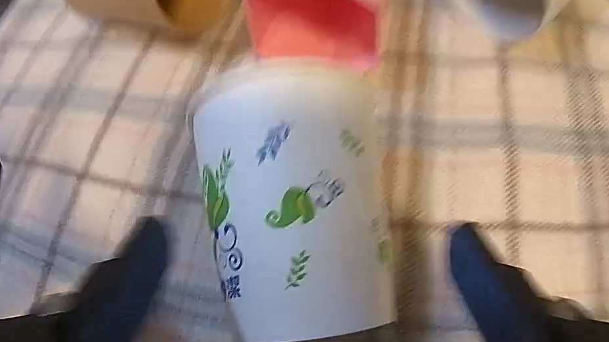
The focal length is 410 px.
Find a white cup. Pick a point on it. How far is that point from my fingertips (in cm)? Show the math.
Where the fingertips would meet: pixel (313, 225), depth ≈ 12.9 cm
White cup: pixel (282, 133), depth ≈ 11.4 cm
Ahead = object depth − fingertip depth = 11.4 − 12.9 = -1.5 cm
Right of the fingertips ≈ -0.9 cm
Down from the fingertips ≈ -3.1 cm
Total distance = √(ahead² + right² + down²) = √((-1.5)² + (-0.9)² + (-3.1)²) = 3.6 cm
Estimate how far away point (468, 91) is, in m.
0.19
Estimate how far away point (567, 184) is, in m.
0.16
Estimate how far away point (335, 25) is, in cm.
21.6
